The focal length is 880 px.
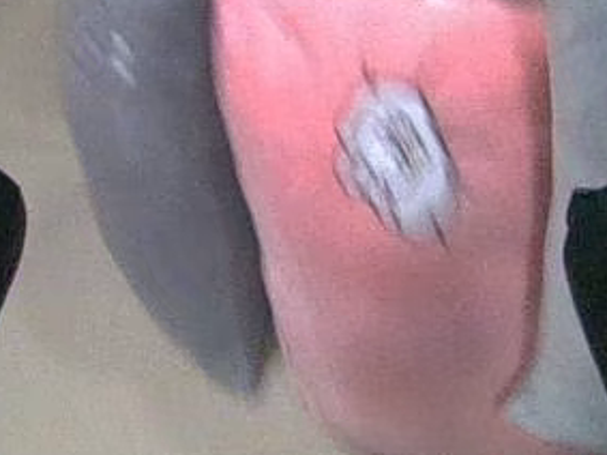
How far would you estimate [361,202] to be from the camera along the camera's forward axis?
0.488m

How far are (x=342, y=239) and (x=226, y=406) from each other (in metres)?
0.336

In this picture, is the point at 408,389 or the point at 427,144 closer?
the point at 427,144

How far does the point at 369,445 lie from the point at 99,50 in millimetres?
347

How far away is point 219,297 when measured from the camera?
711mm

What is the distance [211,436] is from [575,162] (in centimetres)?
49.6

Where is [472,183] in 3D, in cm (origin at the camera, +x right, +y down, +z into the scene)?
(8.3, -2.2, 44.3)

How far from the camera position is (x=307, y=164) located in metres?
0.515

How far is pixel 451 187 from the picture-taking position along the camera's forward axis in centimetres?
44.9

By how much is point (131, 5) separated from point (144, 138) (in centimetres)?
9.9

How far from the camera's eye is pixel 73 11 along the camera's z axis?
656mm

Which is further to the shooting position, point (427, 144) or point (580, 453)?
point (580, 453)

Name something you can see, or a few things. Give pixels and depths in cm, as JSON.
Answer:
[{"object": "pink pillow", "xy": [408, 189], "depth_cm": 46.3}]

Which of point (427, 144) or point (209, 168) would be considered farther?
point (209, 168)

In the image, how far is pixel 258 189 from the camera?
0.573 m

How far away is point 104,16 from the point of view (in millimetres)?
610

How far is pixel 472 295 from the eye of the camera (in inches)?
19.04

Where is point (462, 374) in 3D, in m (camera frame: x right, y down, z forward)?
(0.090, 0.084, 0.525)
